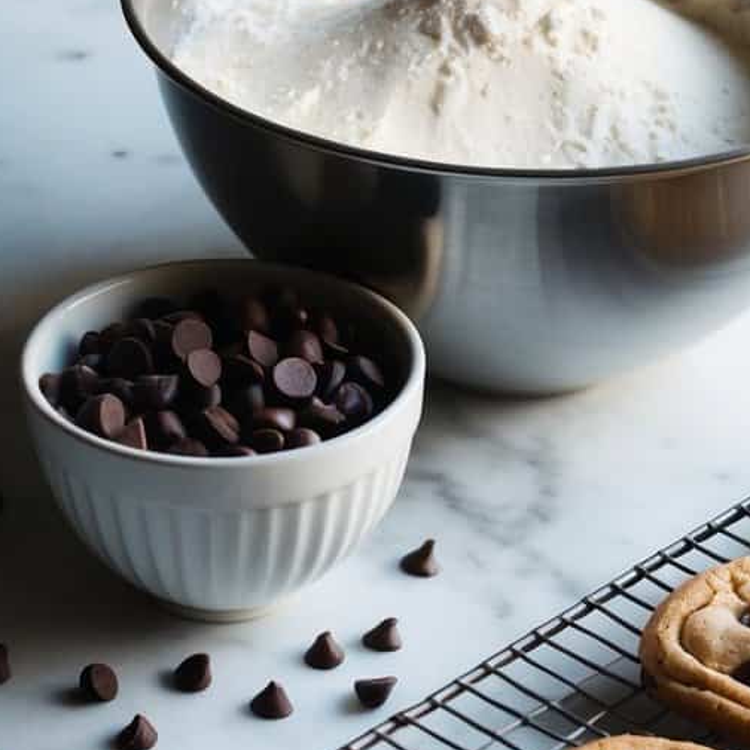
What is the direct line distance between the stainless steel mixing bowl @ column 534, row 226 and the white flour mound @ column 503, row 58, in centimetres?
7.3 cm.
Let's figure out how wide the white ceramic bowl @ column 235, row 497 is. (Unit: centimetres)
9.6 cm.
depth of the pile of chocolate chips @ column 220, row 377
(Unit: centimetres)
89.0 cm.
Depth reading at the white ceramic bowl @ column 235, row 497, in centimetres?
85.5 cm.
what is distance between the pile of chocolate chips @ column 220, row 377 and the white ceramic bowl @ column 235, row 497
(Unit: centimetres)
4.7 cm.
